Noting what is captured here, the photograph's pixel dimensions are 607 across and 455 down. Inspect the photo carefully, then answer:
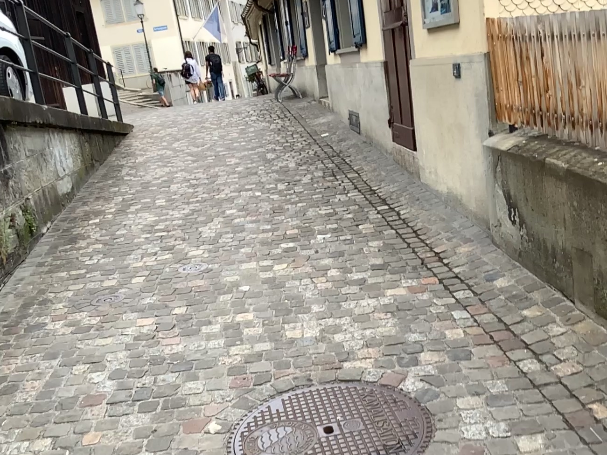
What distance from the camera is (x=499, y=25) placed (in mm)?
3795

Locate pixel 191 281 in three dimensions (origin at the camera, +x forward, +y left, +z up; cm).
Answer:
(447, 67, -32)

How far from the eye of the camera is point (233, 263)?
4.70m

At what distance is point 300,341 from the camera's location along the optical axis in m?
3.48

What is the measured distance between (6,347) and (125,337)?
611 mm

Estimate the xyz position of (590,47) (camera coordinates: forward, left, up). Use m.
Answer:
(2.94, -1.13, 0.71)

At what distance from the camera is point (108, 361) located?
3.47 m

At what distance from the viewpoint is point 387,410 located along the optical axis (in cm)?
277

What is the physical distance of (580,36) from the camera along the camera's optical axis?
9.83ft

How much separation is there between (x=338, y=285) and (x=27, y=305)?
1.84 metres

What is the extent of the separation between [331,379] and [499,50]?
1.96m

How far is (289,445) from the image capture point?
260cm

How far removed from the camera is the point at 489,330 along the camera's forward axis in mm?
3338

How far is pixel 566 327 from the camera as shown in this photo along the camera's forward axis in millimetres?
3201

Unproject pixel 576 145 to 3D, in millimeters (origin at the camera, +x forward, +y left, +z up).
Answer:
(3202, -1174, 354)

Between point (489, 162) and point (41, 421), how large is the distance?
265 centimetres
